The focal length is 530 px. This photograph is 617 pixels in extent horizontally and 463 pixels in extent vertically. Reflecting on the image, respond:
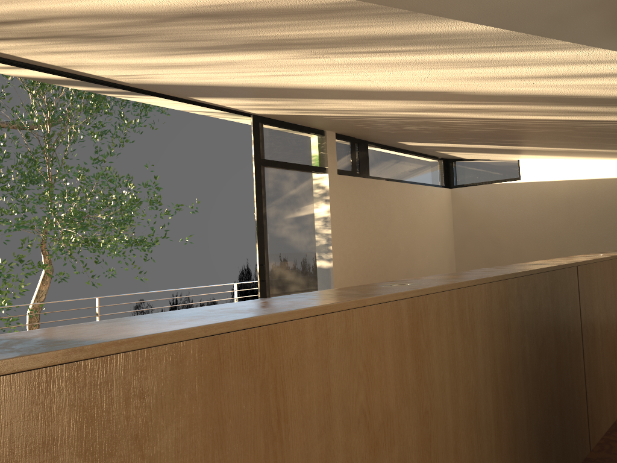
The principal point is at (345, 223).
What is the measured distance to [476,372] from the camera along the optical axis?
1.78 m

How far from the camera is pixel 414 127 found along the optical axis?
5.34 meters

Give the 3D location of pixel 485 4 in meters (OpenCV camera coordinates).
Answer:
(0.55, -0.85, 2.07)

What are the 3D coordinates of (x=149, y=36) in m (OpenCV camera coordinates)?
(-1.03, -0.98, 2.78)

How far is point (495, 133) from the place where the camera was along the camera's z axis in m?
5.33

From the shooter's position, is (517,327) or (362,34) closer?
(517,327)

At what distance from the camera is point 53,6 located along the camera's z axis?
2.41m

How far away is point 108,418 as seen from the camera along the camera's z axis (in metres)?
0.81

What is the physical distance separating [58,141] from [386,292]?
782 centimetres

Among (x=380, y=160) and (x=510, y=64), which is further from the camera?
(x=380, y=160)

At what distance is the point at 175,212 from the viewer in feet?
26.5

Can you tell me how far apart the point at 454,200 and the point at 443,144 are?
73.5 inches

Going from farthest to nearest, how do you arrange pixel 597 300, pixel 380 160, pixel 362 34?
1. pixel 380 160
2. pixel 597 300
3. pixel 362 34

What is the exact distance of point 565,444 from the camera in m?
2.44

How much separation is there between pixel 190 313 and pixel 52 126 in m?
8.20

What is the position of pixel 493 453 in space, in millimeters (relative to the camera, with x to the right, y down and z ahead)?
(511, 795, 1842)

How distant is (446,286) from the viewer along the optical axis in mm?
1660

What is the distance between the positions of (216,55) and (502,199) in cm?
572

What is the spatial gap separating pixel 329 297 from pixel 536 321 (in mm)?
1233

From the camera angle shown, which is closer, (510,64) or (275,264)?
(510,64)

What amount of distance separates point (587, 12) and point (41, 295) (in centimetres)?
971

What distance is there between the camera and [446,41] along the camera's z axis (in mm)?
2486

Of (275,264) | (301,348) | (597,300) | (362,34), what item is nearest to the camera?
(301,348)
